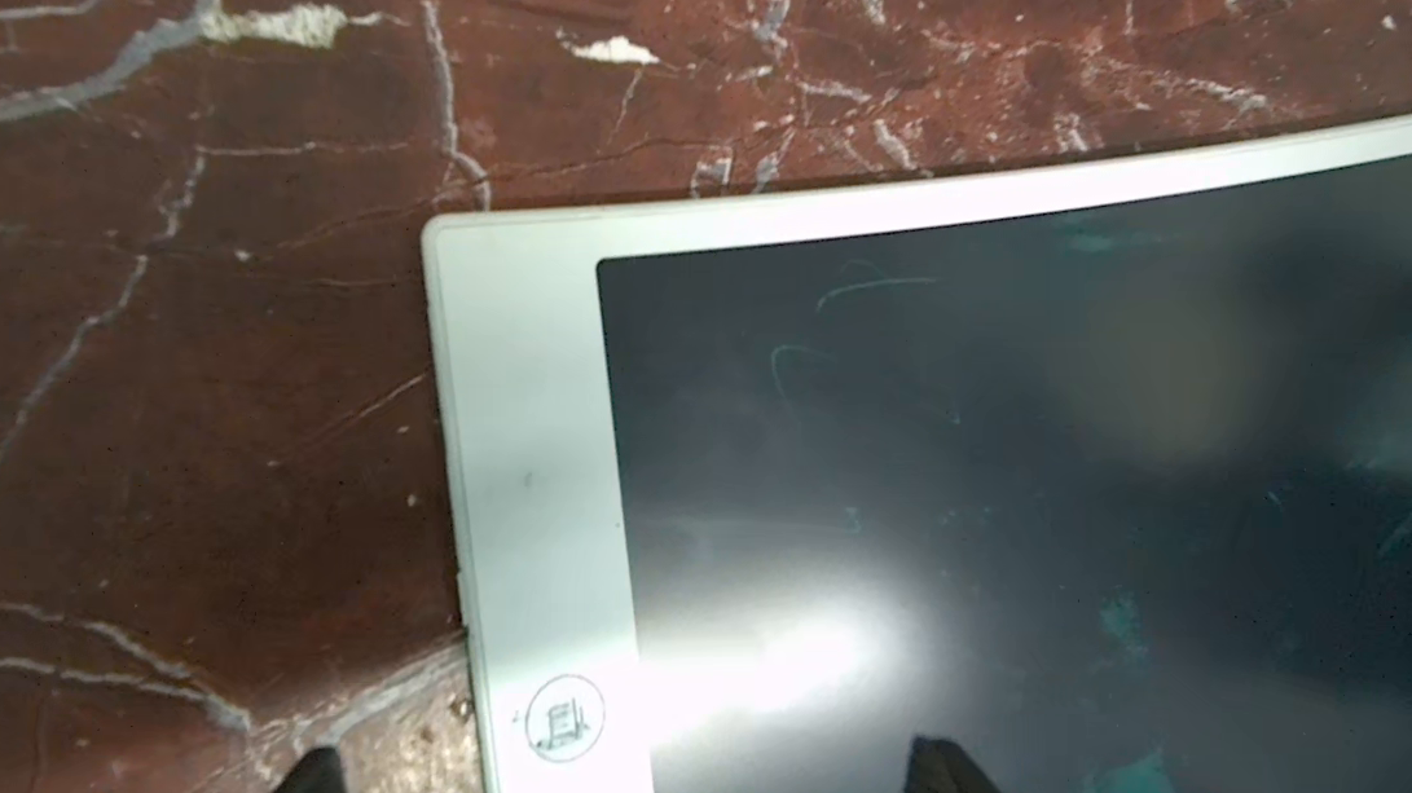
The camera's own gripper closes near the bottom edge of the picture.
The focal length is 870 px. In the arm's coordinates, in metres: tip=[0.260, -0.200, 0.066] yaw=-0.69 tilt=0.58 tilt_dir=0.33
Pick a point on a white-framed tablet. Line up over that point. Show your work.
White-framed tablet: at (1048, 465)
Where the gripper would land: (528, 619)
Offset right in the image ≈ 0.106 m
Offset up in the image ≈ 0.018 m
Image right, in the arm's axes = (cos(yaw), sin(yaw)) = (cos(-0.69), sin(-0.69)) = (0.771, -0.637)
Image up, in the arm's axes = (-sin(yaw), cos(yaw)) = (0.637, 0.771)
Move = offset right × image right + offset up × image up = 0.106 × (0.771, -0.637) + 0.018 × (0.637, 0.771) = (0.093, -0.054) m
Goal = tip + move = (0.260, -0.200) + (0.093, -0.054) = (0.353, -0.254) m
Length of the move = √(0.093² + (-0.054)²) = 0.108 m
Lined up before moving (within 0.02 m)? 0.108 ≥ 0.02, so no
